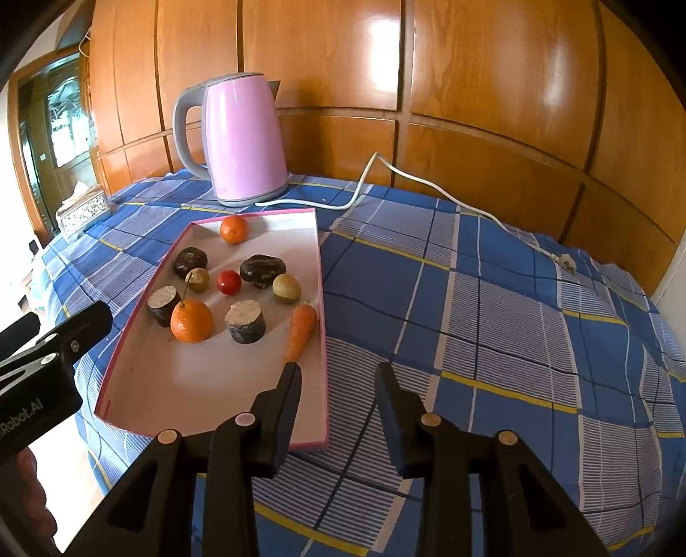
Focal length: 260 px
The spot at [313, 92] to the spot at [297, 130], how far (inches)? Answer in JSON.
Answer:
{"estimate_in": 3.9}
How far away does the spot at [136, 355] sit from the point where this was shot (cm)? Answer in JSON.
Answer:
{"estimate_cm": 19.7}
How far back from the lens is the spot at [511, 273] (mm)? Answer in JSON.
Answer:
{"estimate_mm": 314}
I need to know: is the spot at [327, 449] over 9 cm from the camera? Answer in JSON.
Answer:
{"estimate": true}
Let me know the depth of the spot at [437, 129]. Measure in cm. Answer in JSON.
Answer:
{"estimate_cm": 38.7}
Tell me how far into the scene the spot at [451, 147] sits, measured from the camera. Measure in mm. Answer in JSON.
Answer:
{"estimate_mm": 400}
